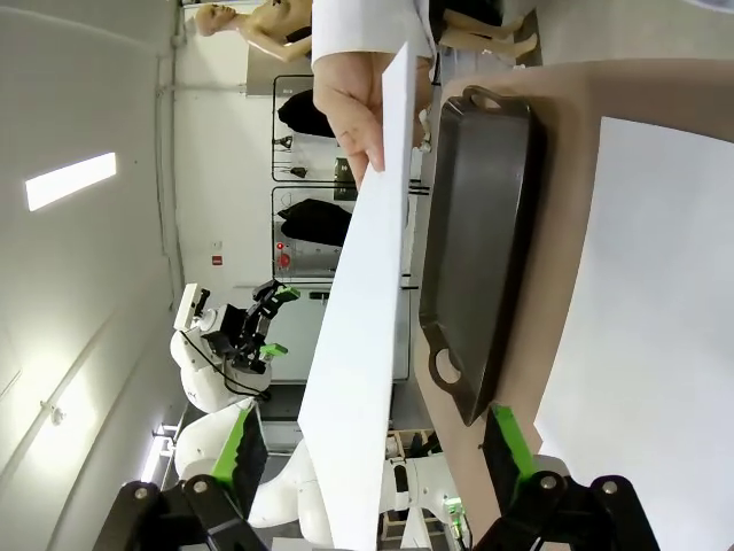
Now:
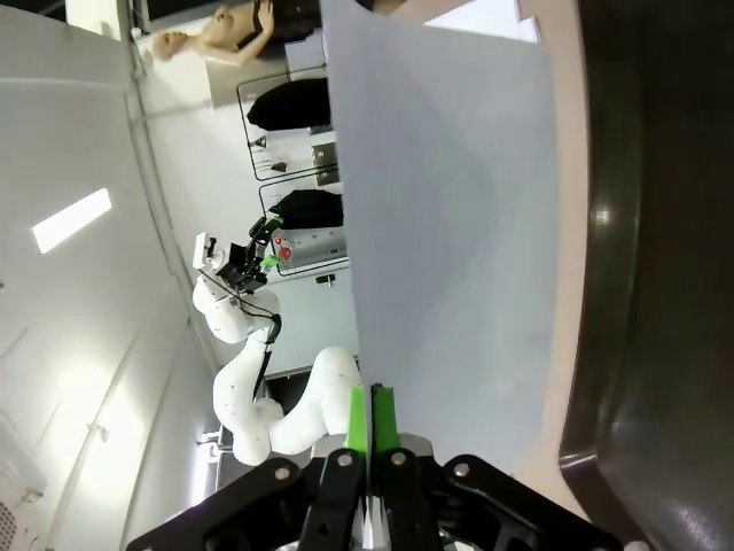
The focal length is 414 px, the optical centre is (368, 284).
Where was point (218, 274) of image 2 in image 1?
[204, 337]
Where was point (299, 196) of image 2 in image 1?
[312, 207]
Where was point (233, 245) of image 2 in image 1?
[229, 306]
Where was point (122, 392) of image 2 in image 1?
[82, 377]
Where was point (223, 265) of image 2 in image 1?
[212, 330]
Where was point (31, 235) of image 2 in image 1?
[23, 189]
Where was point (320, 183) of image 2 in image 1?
[336, 197]
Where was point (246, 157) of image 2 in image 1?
[267, 154]
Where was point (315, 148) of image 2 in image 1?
[340, 161]
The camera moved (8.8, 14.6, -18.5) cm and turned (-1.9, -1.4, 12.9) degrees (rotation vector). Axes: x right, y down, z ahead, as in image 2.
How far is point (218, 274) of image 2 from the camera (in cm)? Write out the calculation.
Same point in image 1: (204, 337)
Lens distortion: too large to triangulate
Depth by eye ≈ 81.9 cm
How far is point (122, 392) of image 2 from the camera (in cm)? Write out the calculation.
Same point in image 1: (82, 377)
Lens distortion: too large to triangulate
Depth by eye ≈ 252.5 cm
